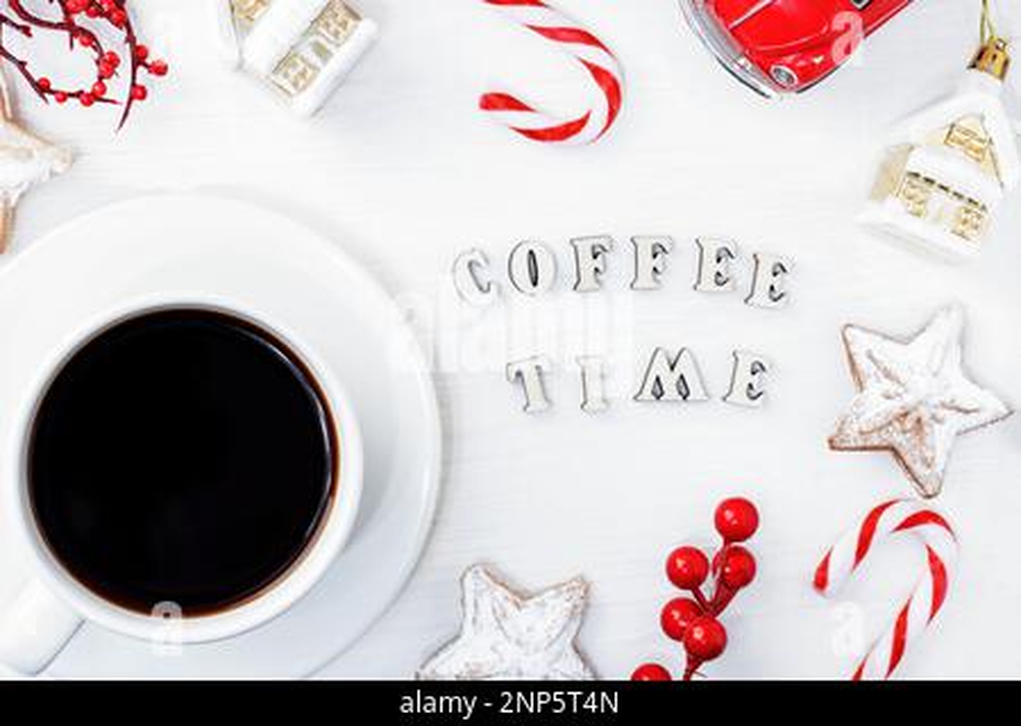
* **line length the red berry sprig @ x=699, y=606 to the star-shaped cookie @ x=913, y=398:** 8 cm
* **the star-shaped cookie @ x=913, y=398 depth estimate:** 59 cm
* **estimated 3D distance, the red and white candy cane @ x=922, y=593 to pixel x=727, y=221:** 11 cm
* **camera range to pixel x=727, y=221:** 60 cm
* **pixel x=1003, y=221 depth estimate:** 60 cm
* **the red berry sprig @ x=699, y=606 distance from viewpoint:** 59 cm
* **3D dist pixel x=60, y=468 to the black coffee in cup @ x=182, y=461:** 3 cm
